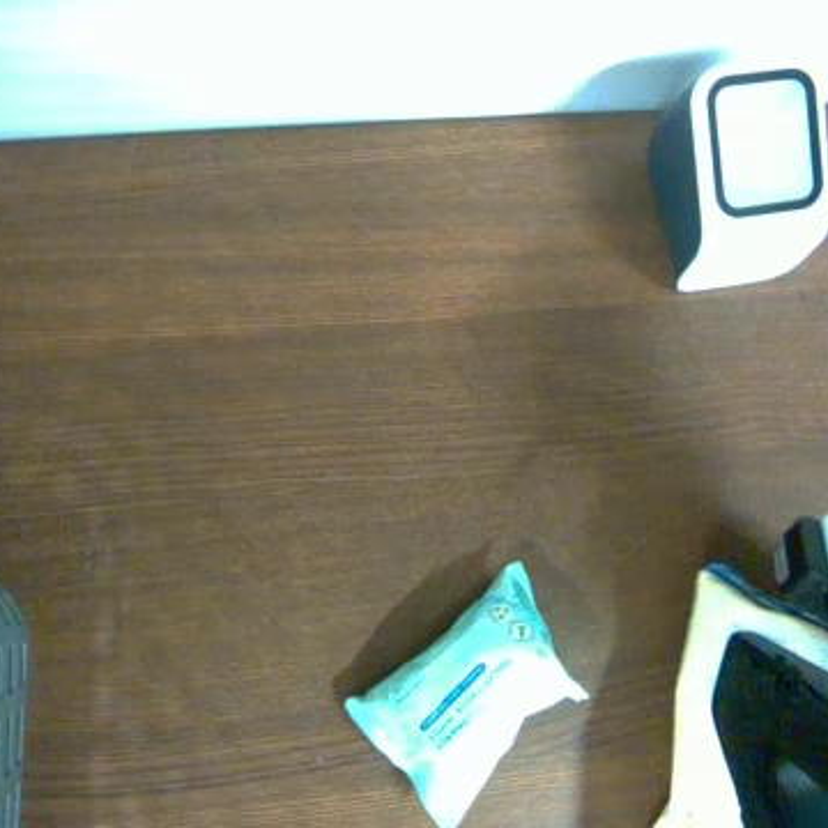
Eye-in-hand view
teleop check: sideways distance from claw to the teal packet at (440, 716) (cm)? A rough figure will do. Roughly 5 cm right for the teal packet at (440, 716).
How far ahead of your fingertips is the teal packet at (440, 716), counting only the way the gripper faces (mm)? Still 229 mm.
